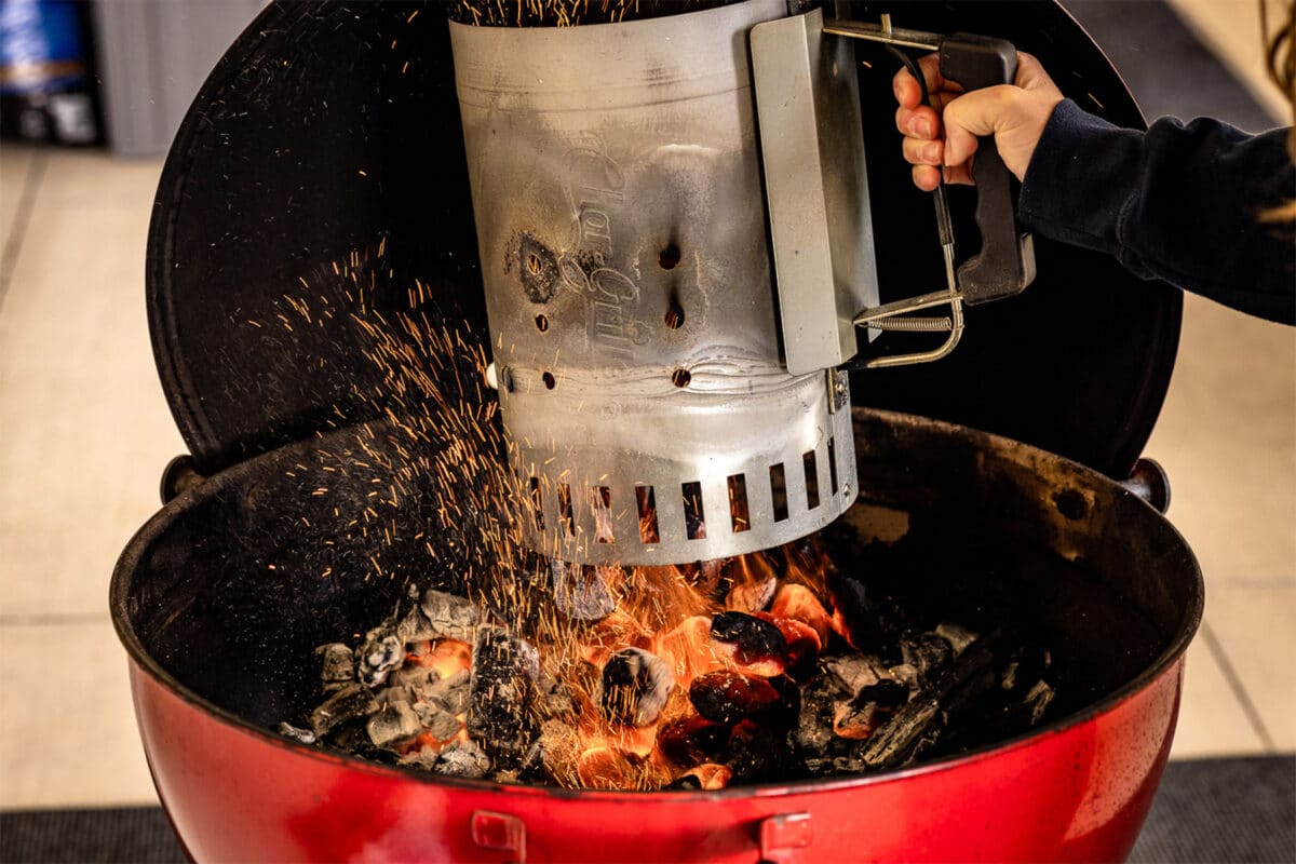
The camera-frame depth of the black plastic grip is 122 centimeters.
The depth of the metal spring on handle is 123 centimeters.
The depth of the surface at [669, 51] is 115 centimeters.
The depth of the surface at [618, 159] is 116 centimeters.
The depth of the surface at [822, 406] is 125 centimeters.
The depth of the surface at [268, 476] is 142 centimeters.
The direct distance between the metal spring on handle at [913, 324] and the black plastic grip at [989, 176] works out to 9 centimeters.
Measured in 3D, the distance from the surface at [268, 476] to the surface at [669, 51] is 43 centimeters.
